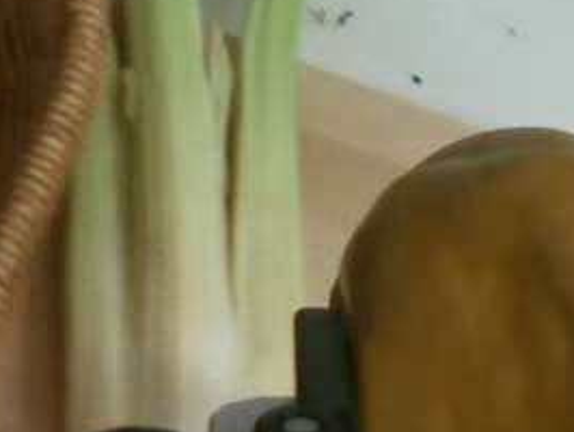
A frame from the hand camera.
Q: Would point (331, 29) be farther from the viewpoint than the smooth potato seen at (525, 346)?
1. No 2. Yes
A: 2.
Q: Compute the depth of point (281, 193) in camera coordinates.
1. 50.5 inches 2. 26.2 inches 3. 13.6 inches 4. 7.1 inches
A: 3.
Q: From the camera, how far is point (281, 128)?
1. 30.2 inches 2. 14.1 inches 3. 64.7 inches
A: 2.
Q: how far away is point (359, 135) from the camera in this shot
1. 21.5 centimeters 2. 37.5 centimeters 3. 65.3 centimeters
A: 2.
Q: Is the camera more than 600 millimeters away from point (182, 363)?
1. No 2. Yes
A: 1.
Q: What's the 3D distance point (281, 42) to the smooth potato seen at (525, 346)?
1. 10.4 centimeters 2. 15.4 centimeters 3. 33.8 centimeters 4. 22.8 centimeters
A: 4.
